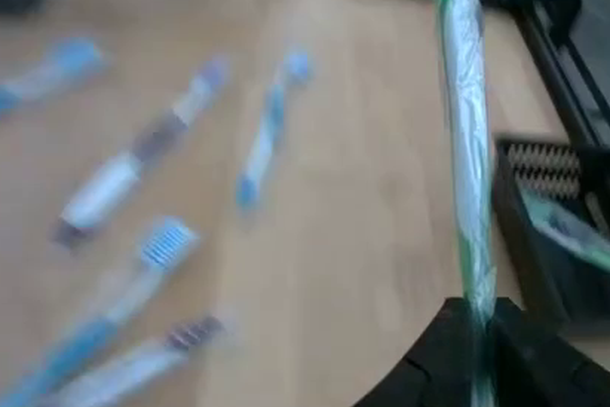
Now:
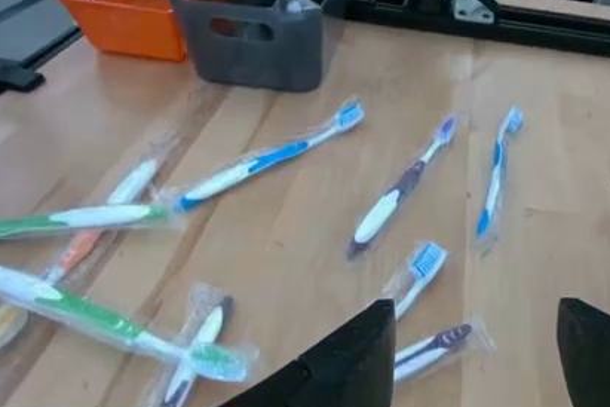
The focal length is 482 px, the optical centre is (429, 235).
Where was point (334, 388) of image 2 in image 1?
on the gripper
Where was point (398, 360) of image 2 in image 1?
[108, 373]
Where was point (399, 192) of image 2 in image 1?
[138, 159]
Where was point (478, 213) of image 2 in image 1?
[239, 182]
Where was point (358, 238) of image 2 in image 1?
[73, 221]
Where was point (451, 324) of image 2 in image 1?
[191, 318]
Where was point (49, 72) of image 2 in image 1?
out of view
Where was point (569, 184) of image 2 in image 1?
[355, 141]
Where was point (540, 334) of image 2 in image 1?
[304, 320]
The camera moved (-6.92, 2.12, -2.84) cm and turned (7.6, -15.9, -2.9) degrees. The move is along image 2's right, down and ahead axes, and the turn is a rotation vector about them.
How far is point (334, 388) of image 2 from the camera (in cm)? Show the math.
Match in image 1: it moves with the camera, so can't triangulate
Depth by eye ≈ 6.4 cm
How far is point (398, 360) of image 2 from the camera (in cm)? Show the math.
Match in image 1: (108, 373)
Lens distortion: small
Without the rotation = (108, 373) rotated by (-7.6, 15.9, 2.9) degrees = (259, 410)
Disparity in x = 259 - 398 = -139 px
Pixels from centre = 259 - 429 = -170 px
Depth = (focal length * move right - pixels from centre * move ahead) / disparity = (482 * (-6.92) - (-170) * (-2.84)) / (-139) = (-3335.44 - 482.8) / (-139) = -3818.24 / (-139) = 27.5 cm
